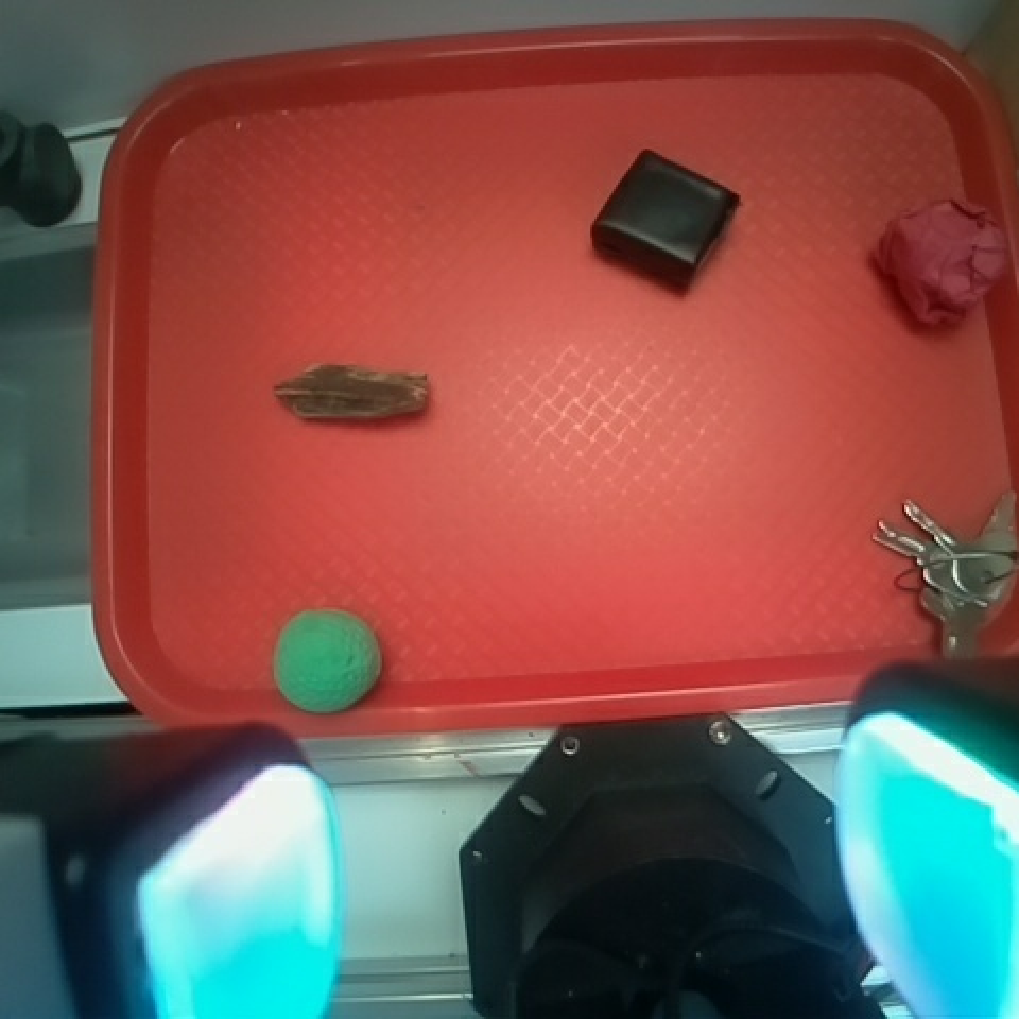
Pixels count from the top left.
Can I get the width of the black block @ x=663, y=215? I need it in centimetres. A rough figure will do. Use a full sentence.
The physical width of the black block @ x=663, y=215 comes out to 5 cm.
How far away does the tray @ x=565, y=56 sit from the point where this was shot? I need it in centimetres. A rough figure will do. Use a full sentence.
The camera sees the tray @ x=565, y=56 at a depth of 31 cm.
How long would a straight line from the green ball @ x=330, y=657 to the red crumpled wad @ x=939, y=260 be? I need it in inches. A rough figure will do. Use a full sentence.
The green ball @ x=330, y=657 and the red crumpled wad @ x=939, y=260 sit about 12 in from each other.
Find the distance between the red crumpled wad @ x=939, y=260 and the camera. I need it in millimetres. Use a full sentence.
From the viewpoint of this photo, the red crumpled wad @ x=939, y=260 is 284 mm away.
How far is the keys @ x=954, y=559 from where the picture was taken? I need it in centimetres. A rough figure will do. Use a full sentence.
The estimated depth of the keys @ x=954, y=559 from the camera is 29 cm.
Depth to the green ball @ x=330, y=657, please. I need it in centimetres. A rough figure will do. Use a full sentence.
Looking through the camera, the green ball @ x=330, y=657 is about 27 cm away.
